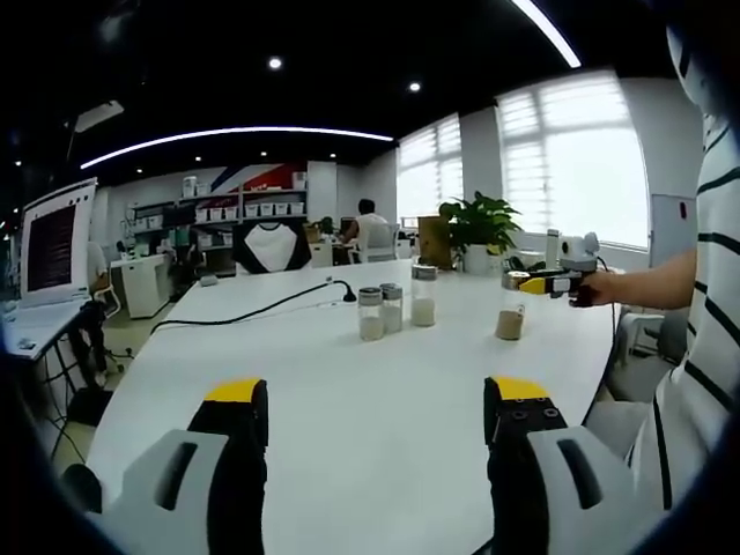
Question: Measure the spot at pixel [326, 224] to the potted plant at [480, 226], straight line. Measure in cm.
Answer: 268.1 centimeters

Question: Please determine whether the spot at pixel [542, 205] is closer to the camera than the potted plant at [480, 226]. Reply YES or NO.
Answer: NO

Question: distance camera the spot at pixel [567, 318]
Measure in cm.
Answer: 45.1 centimeters

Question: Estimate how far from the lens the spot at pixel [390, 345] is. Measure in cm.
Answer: 40.9 centimeters

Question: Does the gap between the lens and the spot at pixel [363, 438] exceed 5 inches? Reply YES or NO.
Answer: YES

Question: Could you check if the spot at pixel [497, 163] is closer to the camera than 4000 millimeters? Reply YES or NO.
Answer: YES

